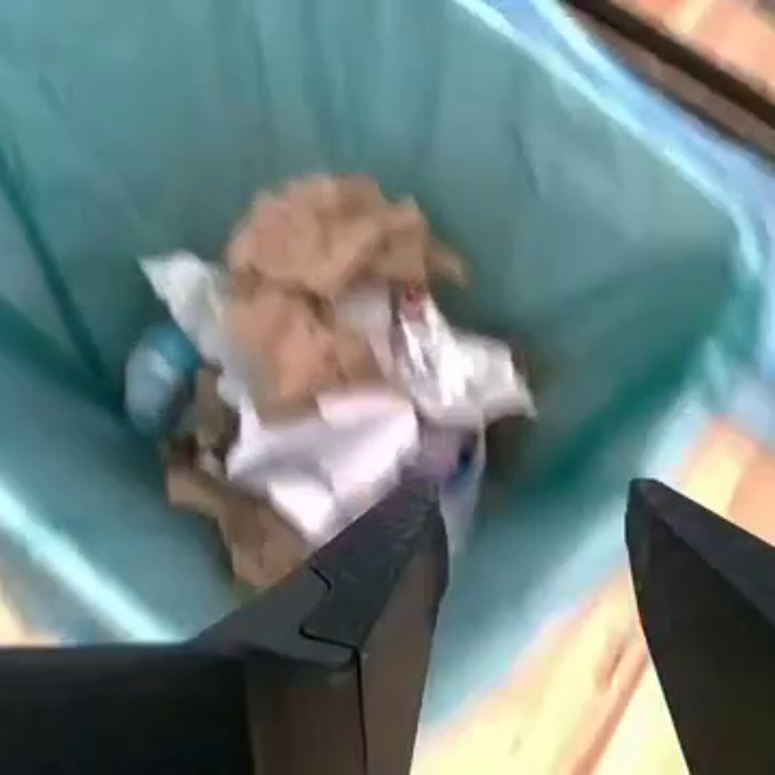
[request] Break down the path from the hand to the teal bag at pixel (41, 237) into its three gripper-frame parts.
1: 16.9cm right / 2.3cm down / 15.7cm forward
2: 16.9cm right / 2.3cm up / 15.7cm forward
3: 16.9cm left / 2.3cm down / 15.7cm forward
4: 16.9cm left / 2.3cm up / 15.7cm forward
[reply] 4
